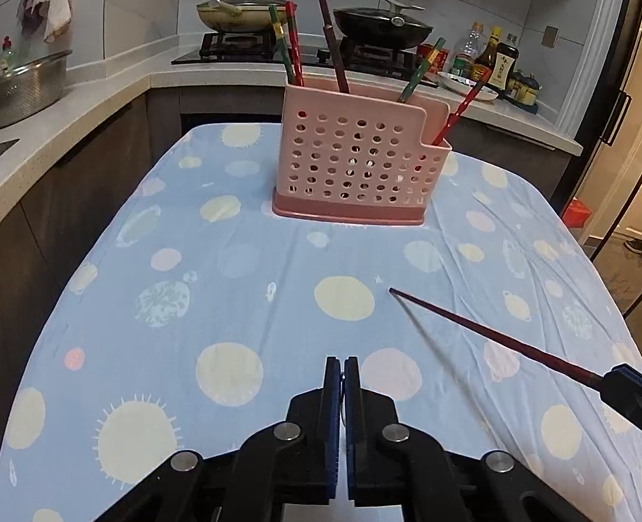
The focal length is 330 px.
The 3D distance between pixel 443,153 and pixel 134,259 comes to 13 in.
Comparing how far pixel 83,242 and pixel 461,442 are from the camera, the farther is pixel 83,242.
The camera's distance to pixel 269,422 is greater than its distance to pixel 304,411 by 4 in.
